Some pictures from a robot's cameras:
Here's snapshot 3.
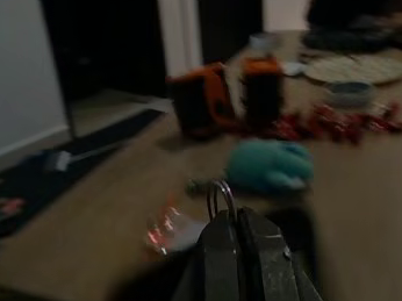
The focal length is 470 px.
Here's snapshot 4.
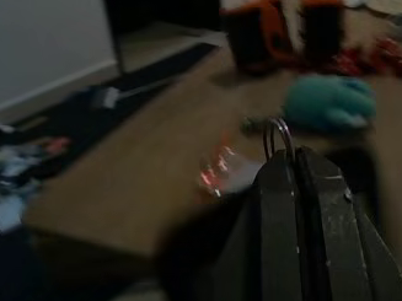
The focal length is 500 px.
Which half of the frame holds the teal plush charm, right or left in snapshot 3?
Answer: right
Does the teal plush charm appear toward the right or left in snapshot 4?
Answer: right
